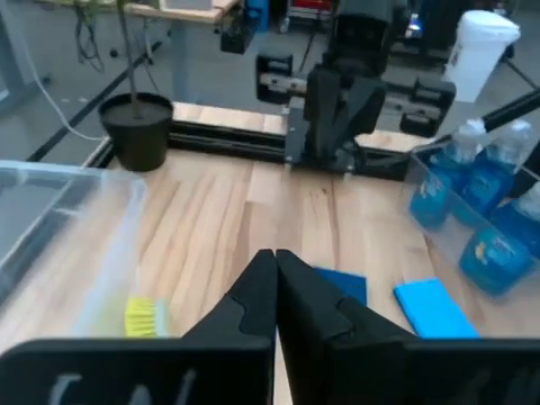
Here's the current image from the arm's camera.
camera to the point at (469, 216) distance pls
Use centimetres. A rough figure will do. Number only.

48

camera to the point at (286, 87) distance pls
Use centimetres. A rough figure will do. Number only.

37

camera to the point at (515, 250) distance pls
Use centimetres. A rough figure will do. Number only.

45

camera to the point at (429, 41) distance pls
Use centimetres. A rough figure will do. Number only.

386

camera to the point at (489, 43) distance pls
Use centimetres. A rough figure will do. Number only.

293

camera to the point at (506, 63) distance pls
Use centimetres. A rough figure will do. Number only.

406

